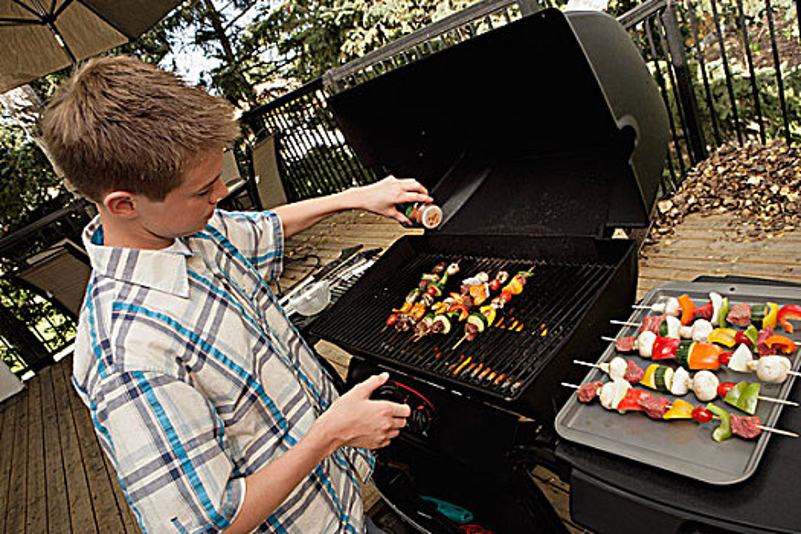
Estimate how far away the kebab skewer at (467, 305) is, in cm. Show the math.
Opposite edges: (416, 341), (505, 270)
Real size ≈ 37.5 cm
Size in pixels = √((505 − 416)² + (341 − 270)²) = 114 px
Focal length ≈ 480 px
Distance from the camera = focal length × real size ÷ size in pixels = 480 × 37.5 ÷ 114 = 157.9 cm
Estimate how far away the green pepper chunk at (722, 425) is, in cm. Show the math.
Opposite edges: (712, 403), (720, 442)
Real size ≈ 7.5 cm
Size in pixels = √((720 − 712)² + (442 − 403)²) = 40 px
Distance from the camera = focal length × real size ÷ size in pixels = 480 × 7.5 ÷ 40 = 90.0 cm
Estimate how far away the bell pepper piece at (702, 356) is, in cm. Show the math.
Opposite edges: (676, 355), (721, 359)
Real size ≈ 10.2 cm
Size in pixels = √((721 − 676)² + (359 − 355)²) = 45 px
Distance from the camera = focal length × real size ÷ size in pixels = 480 × 10.2 ÷ 45 = 108.8 cm
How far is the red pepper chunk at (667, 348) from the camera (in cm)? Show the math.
Opposite edges: (652, 348), (678, 348)
Real size ≈ 6.2 cm
Size in pixels = 678 − 652 = 26 px
Distance from the camera = focal length × real size ÷ size in pixels = 480 × 6.2 ÷ 26 = 114.5 cm
